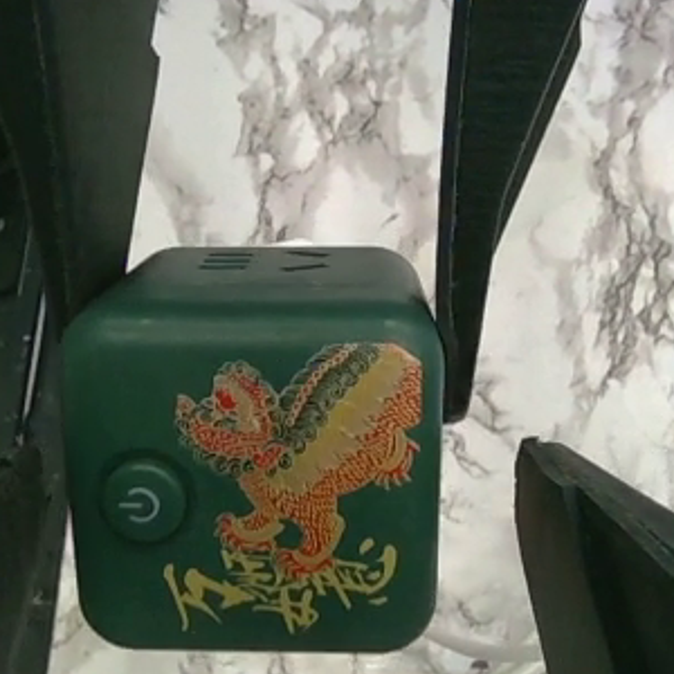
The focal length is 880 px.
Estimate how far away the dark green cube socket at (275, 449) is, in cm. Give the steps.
Real size ≈ 5.4 cm
Endpoints: (66, 449), (439, 449)
Size in the image = 439 - 66 = 373 px
Distance = focal length * real size / size in the image = 880 * 5.4 / 373 = 12.7 cm
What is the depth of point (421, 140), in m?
0.556
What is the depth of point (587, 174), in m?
0.555
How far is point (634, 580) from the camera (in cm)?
9.3
